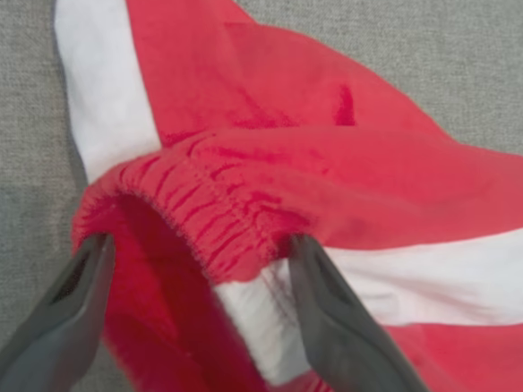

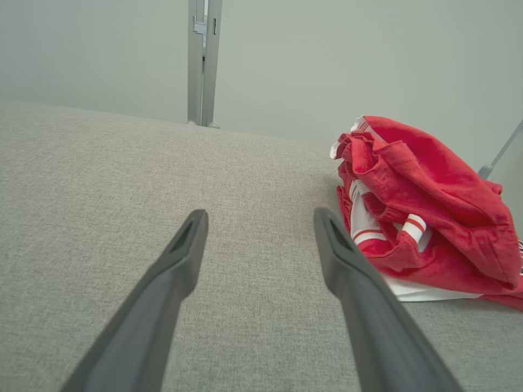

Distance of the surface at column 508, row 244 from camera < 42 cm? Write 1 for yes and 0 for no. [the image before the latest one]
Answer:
1
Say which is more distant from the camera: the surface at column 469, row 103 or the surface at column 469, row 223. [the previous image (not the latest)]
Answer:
The surface at column 469, row 103 lies farther out.
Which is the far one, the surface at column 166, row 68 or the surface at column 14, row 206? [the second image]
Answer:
The surface at column 166, row 68 is the more distant one.
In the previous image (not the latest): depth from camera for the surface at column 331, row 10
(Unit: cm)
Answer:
That's 16.9 cm.
